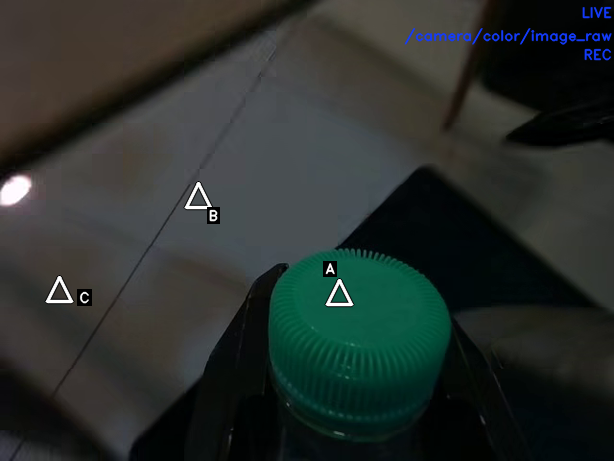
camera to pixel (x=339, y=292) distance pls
2.8 in

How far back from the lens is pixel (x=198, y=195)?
35.3 in

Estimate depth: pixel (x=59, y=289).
32.2 in

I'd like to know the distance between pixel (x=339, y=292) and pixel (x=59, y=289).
36.4 in

